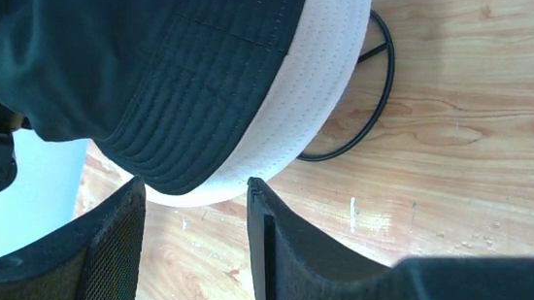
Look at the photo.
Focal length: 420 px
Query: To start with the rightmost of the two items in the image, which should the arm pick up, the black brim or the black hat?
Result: the black brim
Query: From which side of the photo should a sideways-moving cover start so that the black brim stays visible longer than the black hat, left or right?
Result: left
